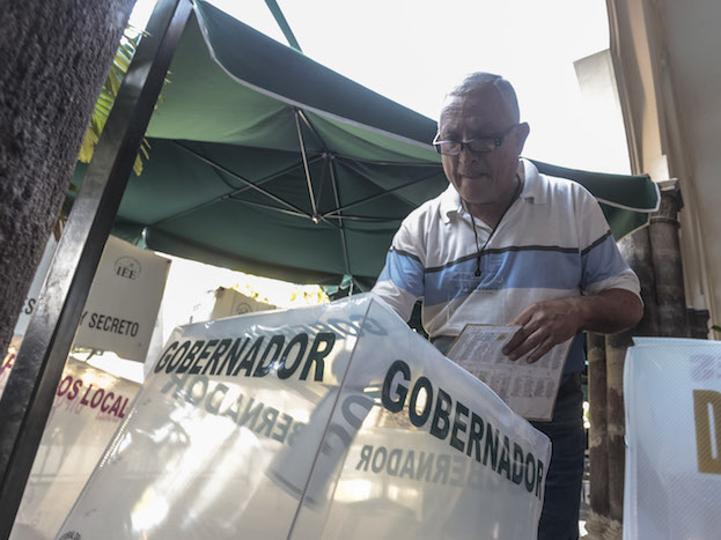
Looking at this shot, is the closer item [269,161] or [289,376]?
[289,376]

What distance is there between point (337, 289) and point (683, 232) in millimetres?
5244

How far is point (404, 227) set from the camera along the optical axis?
1462mm

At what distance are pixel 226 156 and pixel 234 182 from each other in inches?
12.6

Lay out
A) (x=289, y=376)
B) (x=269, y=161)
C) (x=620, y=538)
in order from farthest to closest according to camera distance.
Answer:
(x=269, y=161) > (x=620, y=538) > (x=289, y=376)

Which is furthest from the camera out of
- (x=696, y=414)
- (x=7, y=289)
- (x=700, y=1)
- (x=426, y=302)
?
(x=700, y=1)

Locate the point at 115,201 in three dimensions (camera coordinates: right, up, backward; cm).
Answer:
(-41, 11, -88)

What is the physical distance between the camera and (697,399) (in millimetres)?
1041

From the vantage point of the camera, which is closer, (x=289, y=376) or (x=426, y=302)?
(x=289, y=376)

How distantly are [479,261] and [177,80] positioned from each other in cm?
180

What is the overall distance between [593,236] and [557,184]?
0.18 metres

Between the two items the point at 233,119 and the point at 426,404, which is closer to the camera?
the point at 426,404

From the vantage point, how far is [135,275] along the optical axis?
9.37 feet

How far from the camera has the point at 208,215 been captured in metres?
4.50

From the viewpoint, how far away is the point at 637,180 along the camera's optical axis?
9.01 feet

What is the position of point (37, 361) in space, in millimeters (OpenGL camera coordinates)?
(-456, -129, -740)

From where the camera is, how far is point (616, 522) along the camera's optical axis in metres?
2.64

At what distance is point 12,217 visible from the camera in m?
0.34

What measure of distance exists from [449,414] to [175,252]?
4418mm

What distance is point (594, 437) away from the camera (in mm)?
2971

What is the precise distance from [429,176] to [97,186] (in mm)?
2827

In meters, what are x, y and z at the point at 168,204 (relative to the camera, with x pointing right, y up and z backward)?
(-1.52, 0.52, -4.16)

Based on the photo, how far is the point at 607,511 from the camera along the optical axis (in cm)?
280
